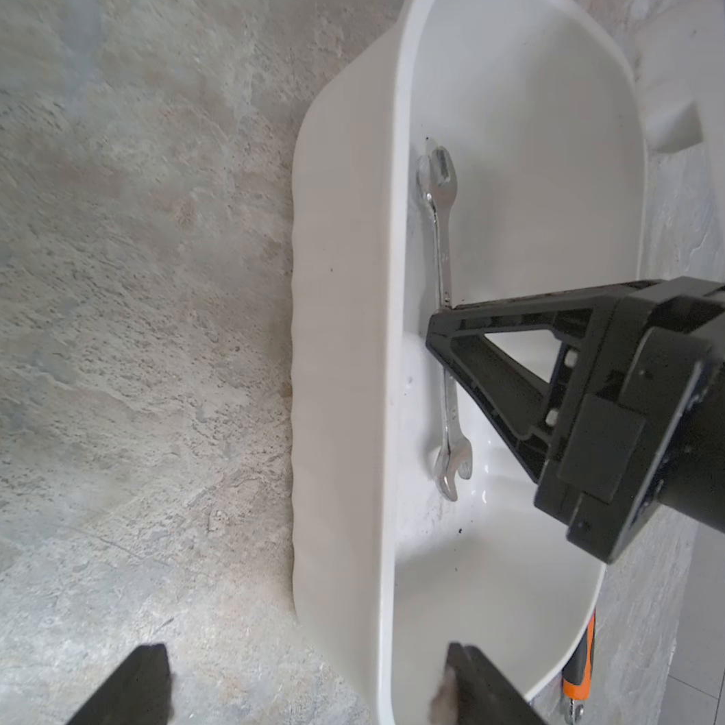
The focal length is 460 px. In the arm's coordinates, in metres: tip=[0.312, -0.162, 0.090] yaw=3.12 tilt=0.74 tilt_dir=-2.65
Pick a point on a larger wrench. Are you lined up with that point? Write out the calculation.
Larger wrench: at (435, 176)
Where the gripper would land, going straight down: (172, 531)
Offset right in the picture ≈ 0.113 m
Offset up in the picture ≈ 0.122 m
Picture right, in the arm's axes = (cos(yaw), sin(yaw)) = (cos(3.12), sin(3.12)) = (-1.000, 0.022)
Picture up, in the arm's axes = (-sin(yaw), cos(yaw)) = (-0.022, -1.000)
Move = offset right · picture right + offset up · picture up = 0.113 · (-1.000, 0.022) + 0.122 · (-0.022, -1.000) = (-0.116, -0.120) m
Target = tip + move = (0.312, -0.162) + (-0.116, -0.120) = (0.196, -0.282) m
Length of the move = √((-0.116)² + (-0.120)²) = 0.167 m
Lined up (within 0.02 m)? 0.167 ≥ 0.02, so no
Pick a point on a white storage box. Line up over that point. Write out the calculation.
White storage box: at (495, 73)
Where the gripper would land, going straight down: (172, 531)
Offset right in the picture ≈ 0.116 m
Offset up in the picture ≈ 0.152 m
Picture right, in the arm's axes = (cos(yaw), sin(yaw)) = (cos(3.12), sin(3.12)) = (-1.000, 0.022)
Picture up, in the arm's axes = (-sin(yaw), cos(yaw)) = (-0.022, -1.000)
Move = offset right · picture right + offset up · picture up = 0.116 · (-1.000, 0.022) + 0.152 · (-0.022, -1.000) = (-0.119, -0.149) m
Target = tip + move = (0.312, -0.162) + (-0.119, -0.149) = (0.193, -0.311) m
Length of the move = √((-0.119)² + (-0.149)²) = 0.191 m
Lined up to begin with (within 0.02 m)? 0.191 ≥ 0.02, so no
